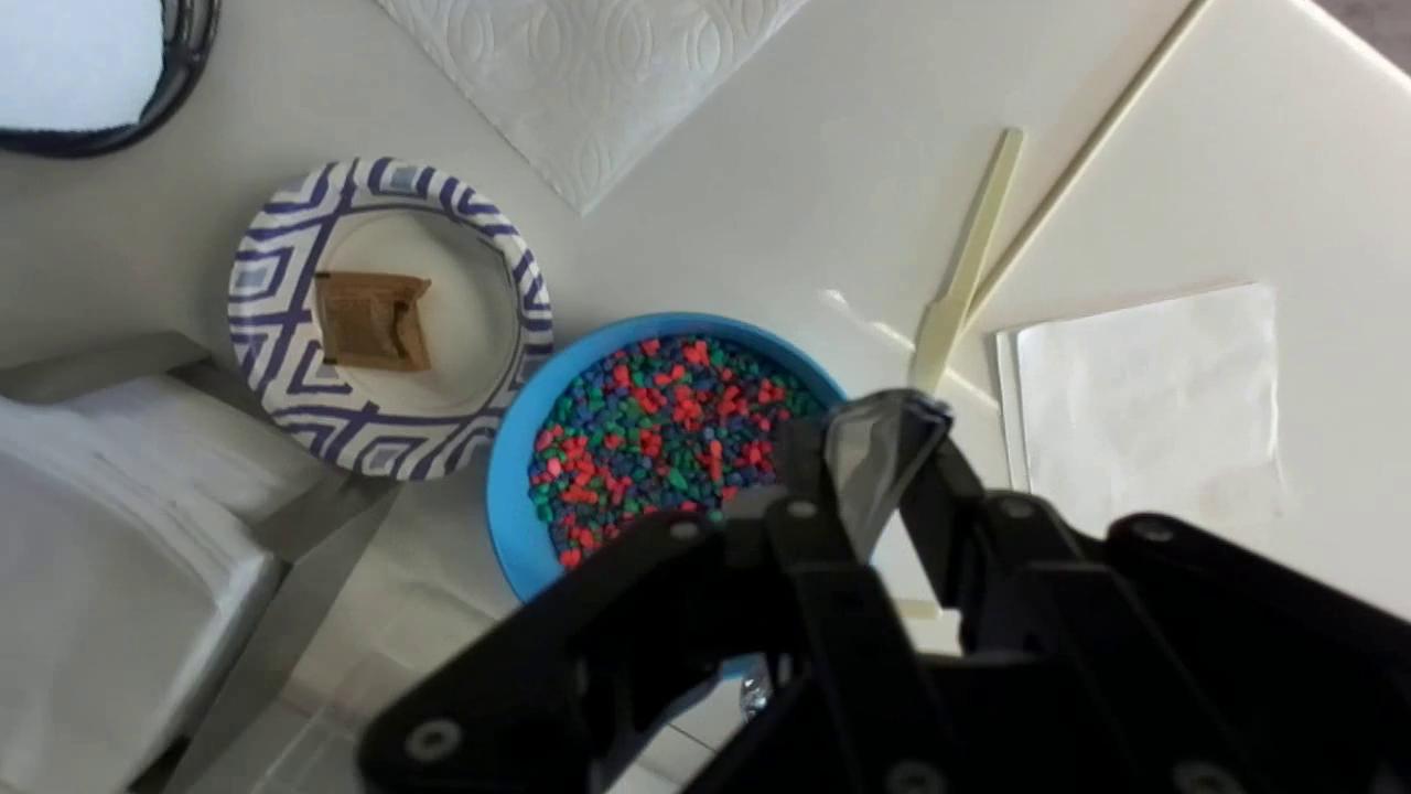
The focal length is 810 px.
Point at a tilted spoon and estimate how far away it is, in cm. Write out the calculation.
Pixel: (879, 455)
Opposite edges: (826, 435), (907, 486)
Size in pixels = √((907 − 826)² + (486 − 435)²) = 96 px
True size ≈ 1.8 cm
Depth = focal length × true size ÷ size in pixels = 810 × 1.8 ÷ 96 = 15.2 cm
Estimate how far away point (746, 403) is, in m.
0.371
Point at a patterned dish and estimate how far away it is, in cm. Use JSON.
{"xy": [381, 452], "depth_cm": 38.9}
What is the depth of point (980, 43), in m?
0.366
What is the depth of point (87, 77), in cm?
31.5
